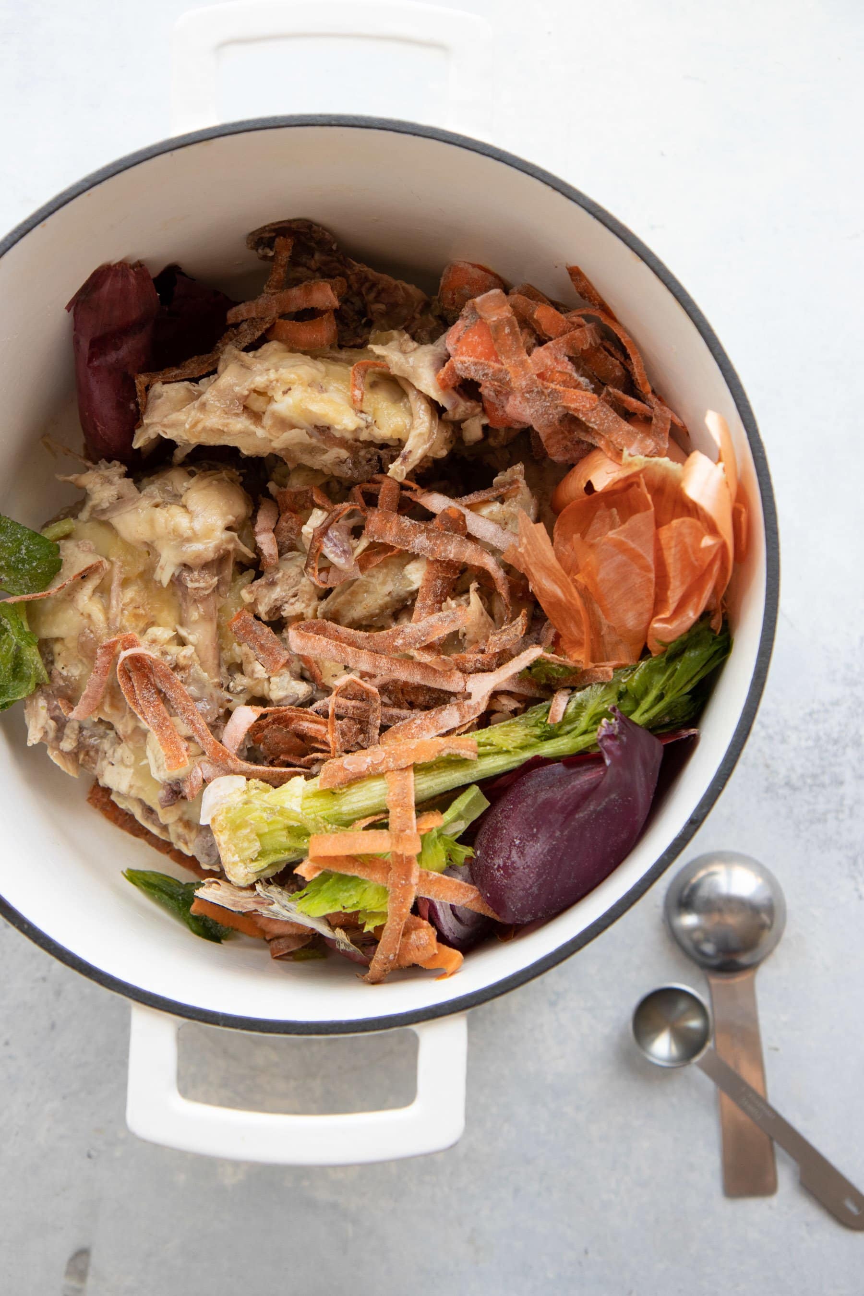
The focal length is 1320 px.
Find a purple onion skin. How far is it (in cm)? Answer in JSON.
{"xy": [565, 824], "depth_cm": 38.3}
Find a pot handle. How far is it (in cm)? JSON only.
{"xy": [297, 1130], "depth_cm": 38.8}
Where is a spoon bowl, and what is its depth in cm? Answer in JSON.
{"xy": [726, 911], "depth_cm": 50.3}
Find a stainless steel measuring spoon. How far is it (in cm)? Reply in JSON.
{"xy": [729, 959], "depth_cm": 50.8}
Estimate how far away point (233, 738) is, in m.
0.412
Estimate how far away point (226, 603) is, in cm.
43.4
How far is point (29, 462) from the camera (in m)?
0.447
